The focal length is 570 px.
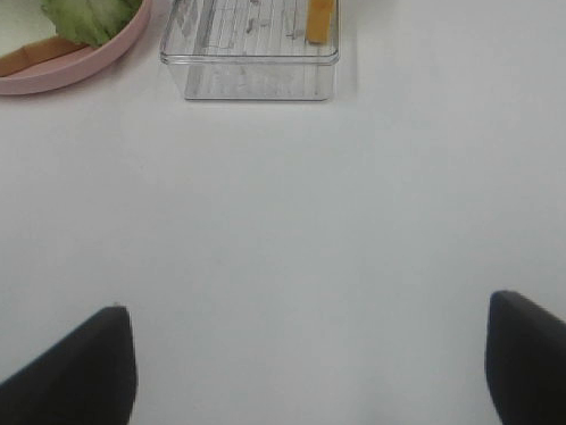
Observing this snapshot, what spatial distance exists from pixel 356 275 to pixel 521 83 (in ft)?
0.71

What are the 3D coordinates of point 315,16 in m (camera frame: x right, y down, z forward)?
(0.026, -0.157, 0.451)

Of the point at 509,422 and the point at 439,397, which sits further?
the point at 439,397

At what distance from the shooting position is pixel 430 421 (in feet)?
1.02

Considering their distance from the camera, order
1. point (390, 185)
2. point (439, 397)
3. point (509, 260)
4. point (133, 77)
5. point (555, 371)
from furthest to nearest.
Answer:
point (133, 77) > point (390, 185) > point (509, 260) > point (439, 397) > point (555, 371)

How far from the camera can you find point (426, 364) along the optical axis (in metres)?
0.33

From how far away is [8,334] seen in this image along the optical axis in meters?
0.35

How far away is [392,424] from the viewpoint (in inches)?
12.25

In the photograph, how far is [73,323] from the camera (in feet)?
1.16

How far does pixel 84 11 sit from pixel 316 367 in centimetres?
33.9

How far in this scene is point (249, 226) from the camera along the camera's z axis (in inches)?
15.09

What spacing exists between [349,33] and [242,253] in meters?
0.23

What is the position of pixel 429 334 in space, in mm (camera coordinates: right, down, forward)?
(86, 72, 336)

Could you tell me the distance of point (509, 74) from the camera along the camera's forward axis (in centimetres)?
44.6

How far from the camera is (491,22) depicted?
481mm

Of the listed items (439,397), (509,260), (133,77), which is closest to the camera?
(439,397)

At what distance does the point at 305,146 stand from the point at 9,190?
21.2cm

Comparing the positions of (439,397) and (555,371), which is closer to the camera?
(555,371)

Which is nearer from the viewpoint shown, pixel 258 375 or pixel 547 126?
pixel 258 375

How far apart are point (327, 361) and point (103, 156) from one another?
22.2 cm

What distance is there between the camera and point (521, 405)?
0.346 ft

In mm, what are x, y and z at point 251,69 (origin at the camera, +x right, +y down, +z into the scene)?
(-23, -105, 417)

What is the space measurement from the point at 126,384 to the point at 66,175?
329 mm
